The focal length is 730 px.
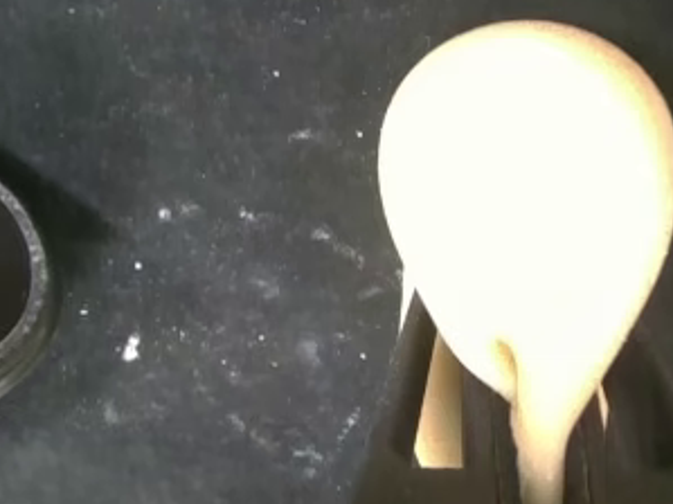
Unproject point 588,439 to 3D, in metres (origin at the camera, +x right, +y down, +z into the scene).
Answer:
(0.030, 0.022, 0.082)

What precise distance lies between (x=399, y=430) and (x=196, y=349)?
0.08 m

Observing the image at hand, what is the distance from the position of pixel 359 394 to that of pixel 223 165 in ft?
0.20

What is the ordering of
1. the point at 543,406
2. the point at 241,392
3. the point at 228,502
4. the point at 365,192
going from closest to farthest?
the point at 543,406 → the point at 365,192 → the point at 241,392 → the point at 228,502

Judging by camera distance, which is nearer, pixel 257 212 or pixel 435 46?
pixel 435 46

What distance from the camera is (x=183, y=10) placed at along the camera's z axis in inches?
4.39

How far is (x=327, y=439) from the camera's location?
169mm

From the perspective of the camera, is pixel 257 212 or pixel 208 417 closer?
pixel 257 212

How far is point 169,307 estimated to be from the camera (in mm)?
150

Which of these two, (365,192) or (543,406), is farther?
(365,192)

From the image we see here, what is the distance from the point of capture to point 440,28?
10.5 cm

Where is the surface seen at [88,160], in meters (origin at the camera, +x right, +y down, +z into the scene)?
(-0.041, -0.015, 0.132)

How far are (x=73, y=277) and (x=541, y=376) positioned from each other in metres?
0.10

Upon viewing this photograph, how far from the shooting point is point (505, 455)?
0.08 meters

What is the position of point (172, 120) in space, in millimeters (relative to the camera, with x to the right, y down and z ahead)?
(-26, -21, 124)

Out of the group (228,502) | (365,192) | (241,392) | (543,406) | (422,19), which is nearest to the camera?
(543,406)

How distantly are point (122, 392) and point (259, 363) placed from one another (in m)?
0.03

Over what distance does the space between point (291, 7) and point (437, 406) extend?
0.197 feet

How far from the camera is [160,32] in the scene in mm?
115

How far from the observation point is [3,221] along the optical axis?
0.13 metres

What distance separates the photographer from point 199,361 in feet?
0.52

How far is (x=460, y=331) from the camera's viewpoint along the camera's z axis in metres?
0.09

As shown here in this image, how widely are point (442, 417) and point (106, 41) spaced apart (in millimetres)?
75
